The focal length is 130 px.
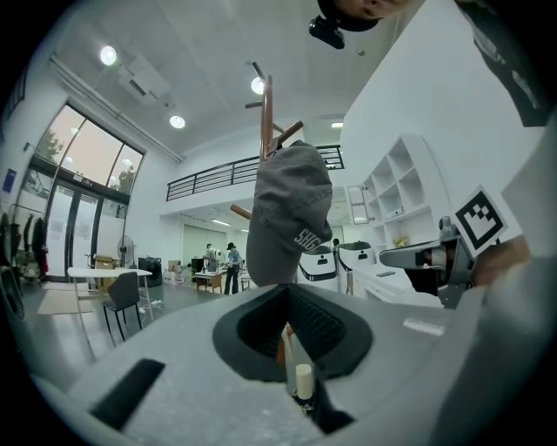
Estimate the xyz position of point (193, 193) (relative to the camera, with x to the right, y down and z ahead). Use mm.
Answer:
(-2755, -858, 3615)

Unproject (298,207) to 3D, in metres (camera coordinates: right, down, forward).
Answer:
(0.020, -0.016, 0.154)

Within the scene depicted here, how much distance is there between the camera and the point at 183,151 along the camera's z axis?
14.147ft

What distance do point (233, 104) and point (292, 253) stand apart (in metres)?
5.16

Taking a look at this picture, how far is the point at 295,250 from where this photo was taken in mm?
191

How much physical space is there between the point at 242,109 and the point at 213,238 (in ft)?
18.67

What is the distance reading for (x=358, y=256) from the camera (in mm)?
1807

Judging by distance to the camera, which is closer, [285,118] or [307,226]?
[307,226]

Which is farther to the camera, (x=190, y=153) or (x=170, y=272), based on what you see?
(x=190, y=153)

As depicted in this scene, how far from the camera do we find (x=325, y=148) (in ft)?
10.45

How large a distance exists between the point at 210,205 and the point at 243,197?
106.1 centimetres

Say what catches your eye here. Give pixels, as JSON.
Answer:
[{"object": "cream handle", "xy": [303, 379]}]

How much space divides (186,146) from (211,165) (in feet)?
6.19

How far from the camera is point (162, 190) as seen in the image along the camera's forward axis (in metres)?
3.85

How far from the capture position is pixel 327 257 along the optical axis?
1865 millimetres

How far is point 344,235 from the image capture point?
6.12 metres

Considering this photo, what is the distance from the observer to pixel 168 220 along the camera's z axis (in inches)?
160.22

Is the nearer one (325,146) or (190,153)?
(325,146)
